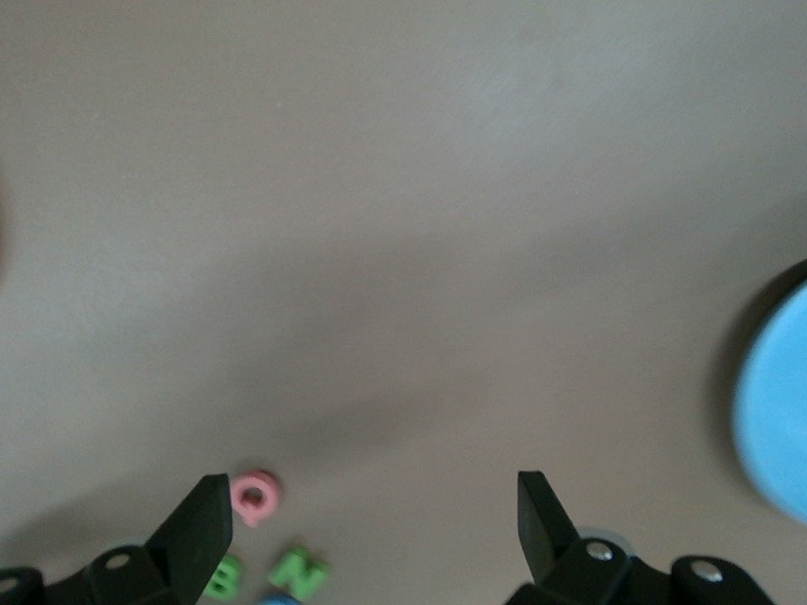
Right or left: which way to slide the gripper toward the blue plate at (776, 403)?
For the blue plate at (776, 403), it's right.
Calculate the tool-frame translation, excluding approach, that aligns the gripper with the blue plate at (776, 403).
Shift 0.250 meters right and 0.021 meters down.
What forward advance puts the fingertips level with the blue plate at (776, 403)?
0.143 meters forward.
